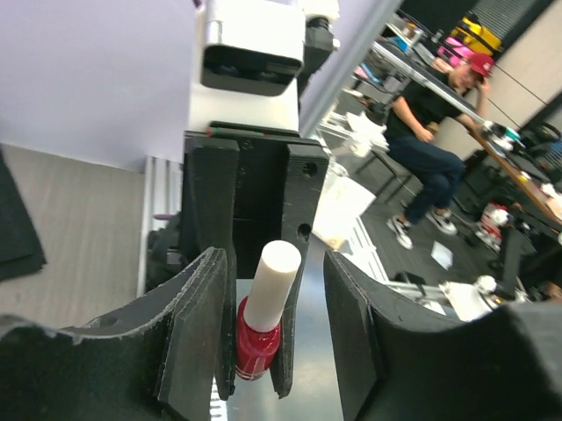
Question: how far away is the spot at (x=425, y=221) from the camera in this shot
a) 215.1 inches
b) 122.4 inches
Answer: b

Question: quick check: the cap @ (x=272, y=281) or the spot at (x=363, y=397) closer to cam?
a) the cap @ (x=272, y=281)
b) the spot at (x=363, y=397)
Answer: b

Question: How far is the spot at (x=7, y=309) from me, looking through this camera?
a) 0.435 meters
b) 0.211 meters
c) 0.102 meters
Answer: a

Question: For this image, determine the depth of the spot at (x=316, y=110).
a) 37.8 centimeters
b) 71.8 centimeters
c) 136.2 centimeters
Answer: b

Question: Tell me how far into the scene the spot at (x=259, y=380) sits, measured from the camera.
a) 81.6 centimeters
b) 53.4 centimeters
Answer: b

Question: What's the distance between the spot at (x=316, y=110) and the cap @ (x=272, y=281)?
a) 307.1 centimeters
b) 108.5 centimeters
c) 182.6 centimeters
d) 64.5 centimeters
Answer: d

